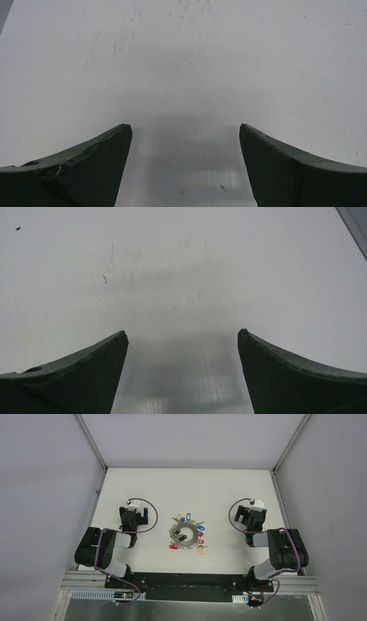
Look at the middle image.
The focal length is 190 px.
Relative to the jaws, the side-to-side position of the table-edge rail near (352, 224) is 19.4 cm right.
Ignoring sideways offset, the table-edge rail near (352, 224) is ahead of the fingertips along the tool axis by 13.0 cm.
